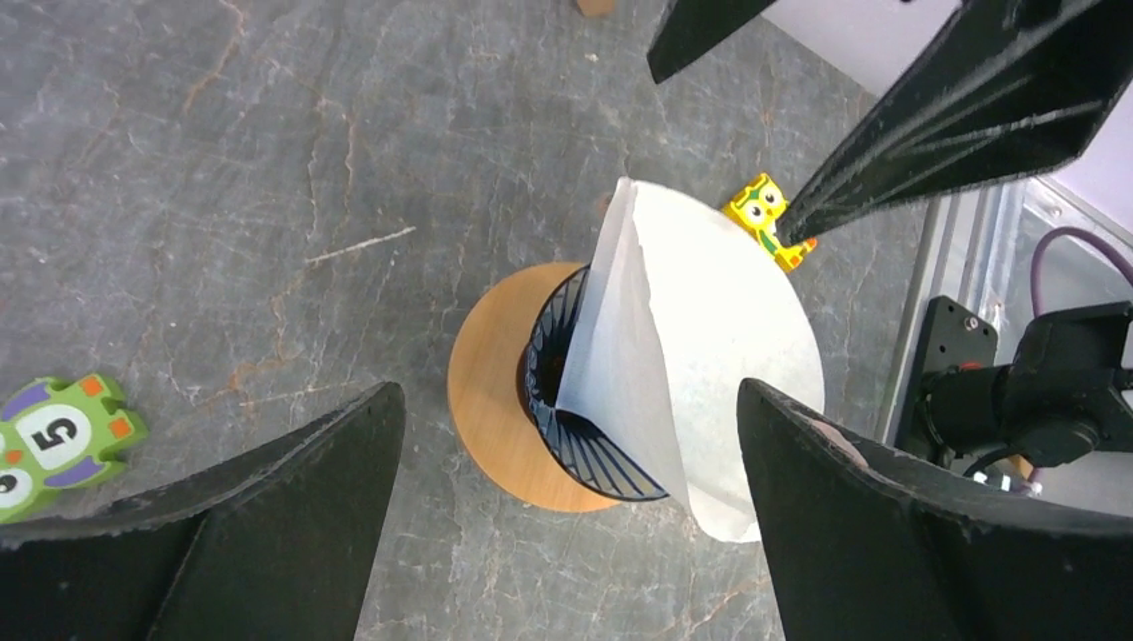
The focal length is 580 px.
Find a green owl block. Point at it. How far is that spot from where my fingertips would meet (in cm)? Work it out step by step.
Where the fingertips would meet: at (568, 394), depth ≈ 14.9 cm
Green owl block: at (68, 426), depth ≈ 27.3 cm
Forward = object depth - fingertip depth = 27.3 - 14.9 = 12.4 cm
Right of the fingertips ≈ -24.0 cm
Down from the fingertips ≈ 3.1 cm
Total distance = √(forward² + right² + down²) = √(12.4² + (-24.0)² + 3.1²) = 27.2 cm
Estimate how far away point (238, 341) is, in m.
0.321
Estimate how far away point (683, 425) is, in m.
0.169
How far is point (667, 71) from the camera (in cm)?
21.7
